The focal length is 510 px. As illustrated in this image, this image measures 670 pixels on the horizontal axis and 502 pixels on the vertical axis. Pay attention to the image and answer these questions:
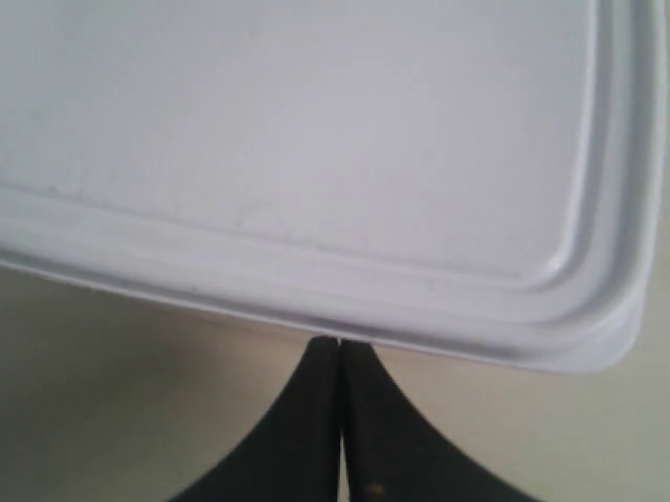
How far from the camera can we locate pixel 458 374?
16.4 centimetres

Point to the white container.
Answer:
[313,145]

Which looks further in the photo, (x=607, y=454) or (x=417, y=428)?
(x=607, y=454)

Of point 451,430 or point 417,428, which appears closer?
point 417,428

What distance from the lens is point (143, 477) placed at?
6.33 inches

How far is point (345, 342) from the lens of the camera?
4.41 inches

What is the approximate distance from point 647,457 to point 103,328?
176mm

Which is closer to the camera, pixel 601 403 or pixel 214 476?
pixel 214 476

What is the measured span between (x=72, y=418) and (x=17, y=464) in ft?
0.070

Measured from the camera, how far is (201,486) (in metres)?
0.064

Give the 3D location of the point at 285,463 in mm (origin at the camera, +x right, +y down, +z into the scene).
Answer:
(-6, 31, 69)

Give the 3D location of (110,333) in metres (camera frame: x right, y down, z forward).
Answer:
(-0.077, 0.036, 0.180)

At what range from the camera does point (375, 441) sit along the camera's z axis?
0.245ft

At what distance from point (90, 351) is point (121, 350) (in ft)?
0.036

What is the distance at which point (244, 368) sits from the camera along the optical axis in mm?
172

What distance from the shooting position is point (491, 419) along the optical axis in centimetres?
15.8

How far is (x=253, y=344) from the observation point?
0.175 m
